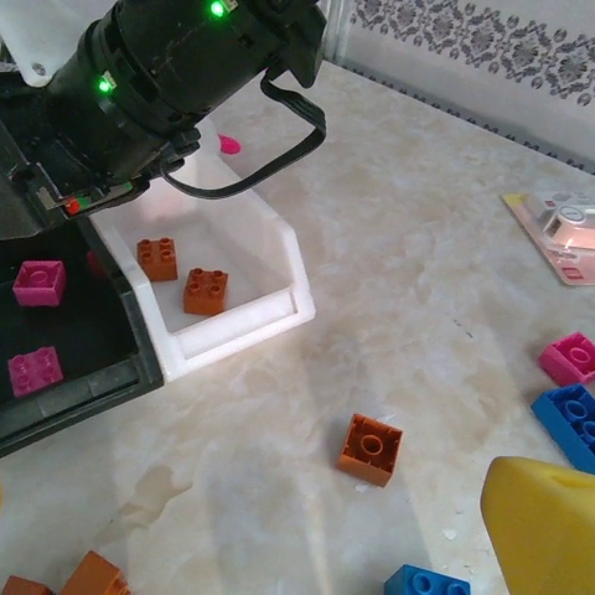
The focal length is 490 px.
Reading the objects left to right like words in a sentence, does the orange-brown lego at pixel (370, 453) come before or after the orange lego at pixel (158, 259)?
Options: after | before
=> after
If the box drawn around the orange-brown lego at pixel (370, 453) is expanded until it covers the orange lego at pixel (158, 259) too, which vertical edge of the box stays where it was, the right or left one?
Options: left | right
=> right
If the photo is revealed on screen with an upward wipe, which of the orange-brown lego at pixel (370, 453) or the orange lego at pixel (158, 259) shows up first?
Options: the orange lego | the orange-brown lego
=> the orange-brown lego
